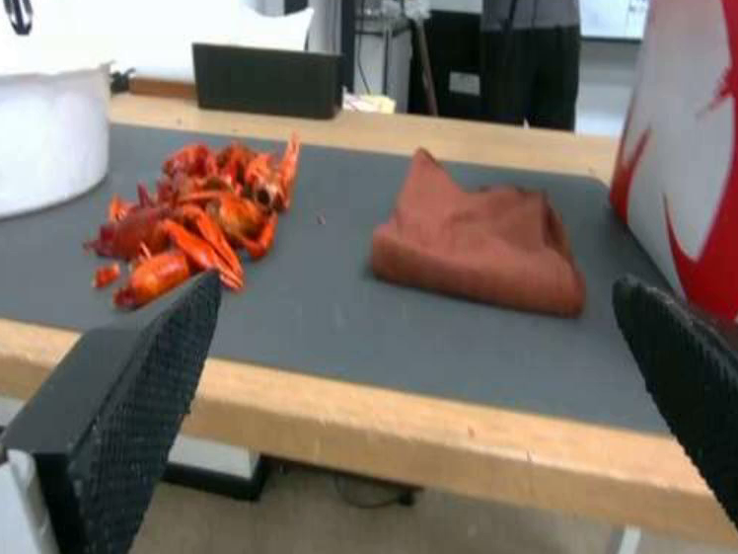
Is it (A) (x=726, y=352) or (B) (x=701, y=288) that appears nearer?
(A) (x=726, y=352)

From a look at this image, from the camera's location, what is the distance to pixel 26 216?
0.407 meters

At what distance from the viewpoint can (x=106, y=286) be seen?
1.062 ft

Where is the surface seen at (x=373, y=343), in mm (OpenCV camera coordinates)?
(3, 30, 287)

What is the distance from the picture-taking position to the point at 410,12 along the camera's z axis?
2439 mm

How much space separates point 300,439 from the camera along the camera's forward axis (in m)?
0.243

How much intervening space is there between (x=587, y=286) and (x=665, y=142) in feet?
0.310

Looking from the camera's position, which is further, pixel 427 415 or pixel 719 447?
pixel 427 415

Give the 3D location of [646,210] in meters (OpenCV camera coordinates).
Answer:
(0.225, -0.040, 0.383)

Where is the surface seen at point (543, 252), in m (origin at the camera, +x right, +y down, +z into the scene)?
(0.124, -0.013, 0.339)

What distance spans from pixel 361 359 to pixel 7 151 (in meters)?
0.330

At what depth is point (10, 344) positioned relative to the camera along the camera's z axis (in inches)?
10.56

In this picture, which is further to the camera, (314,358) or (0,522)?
(314,358)

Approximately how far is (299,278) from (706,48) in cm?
28.7

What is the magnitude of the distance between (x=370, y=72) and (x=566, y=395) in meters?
1.676

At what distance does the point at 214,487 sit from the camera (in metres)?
1.189

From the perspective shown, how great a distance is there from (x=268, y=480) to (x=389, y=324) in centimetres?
103.2

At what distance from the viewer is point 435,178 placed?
446mm

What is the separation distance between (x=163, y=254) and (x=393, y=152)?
357mm

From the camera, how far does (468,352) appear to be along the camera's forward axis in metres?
0.284

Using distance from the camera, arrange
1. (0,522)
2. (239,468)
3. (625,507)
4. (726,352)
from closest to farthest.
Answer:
(0,522), (726,352), (625,507), (239,468)

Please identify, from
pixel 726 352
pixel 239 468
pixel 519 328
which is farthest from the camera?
pixel 239 468

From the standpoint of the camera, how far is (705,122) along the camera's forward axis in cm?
29.5
